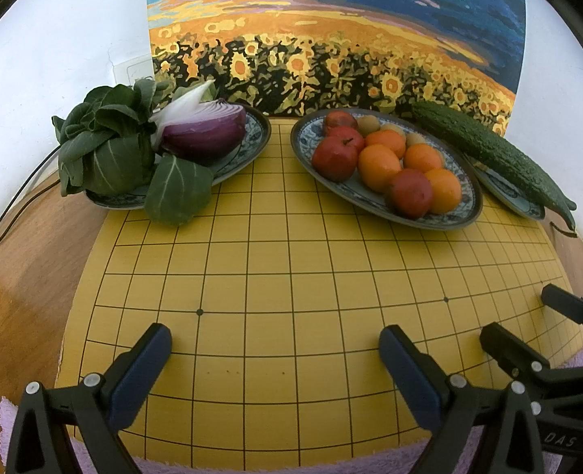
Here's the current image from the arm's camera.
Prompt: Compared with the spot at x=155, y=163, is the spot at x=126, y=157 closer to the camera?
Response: yes

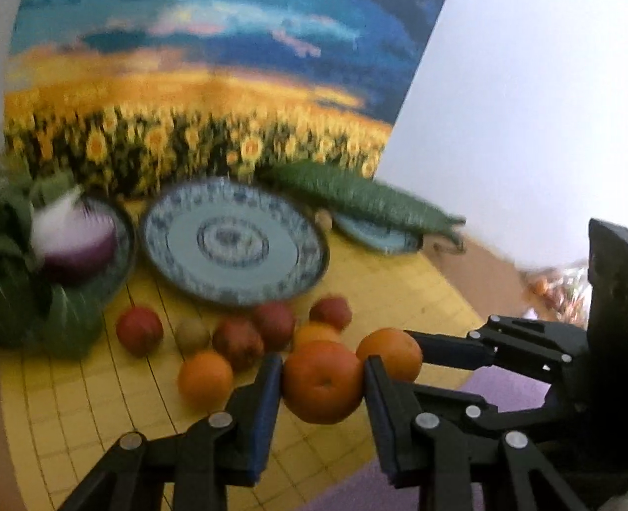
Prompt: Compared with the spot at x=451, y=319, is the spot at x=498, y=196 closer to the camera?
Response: no

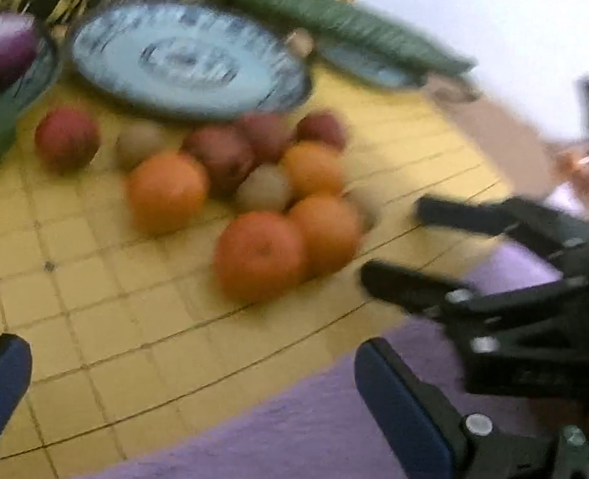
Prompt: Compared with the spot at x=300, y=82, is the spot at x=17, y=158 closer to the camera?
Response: yes

